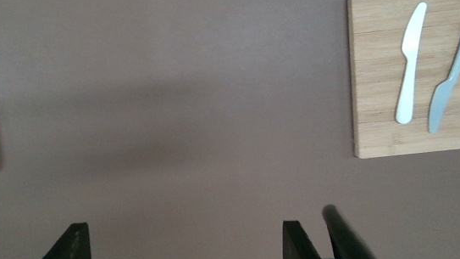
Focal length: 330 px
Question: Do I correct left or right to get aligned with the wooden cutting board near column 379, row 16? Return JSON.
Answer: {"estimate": "right"}

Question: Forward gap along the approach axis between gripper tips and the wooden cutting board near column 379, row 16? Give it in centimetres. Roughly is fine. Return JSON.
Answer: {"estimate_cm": 31}

